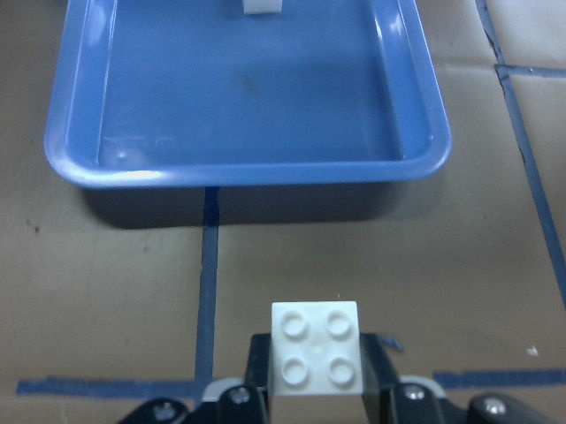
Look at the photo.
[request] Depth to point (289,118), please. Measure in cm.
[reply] about 31.0 cm
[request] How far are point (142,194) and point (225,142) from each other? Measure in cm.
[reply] about 6.8 cm
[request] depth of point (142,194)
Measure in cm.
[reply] about 27.6 cm
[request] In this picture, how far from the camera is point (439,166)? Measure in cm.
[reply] about 26.3 cm
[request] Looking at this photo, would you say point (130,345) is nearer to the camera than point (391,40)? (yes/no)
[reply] yes
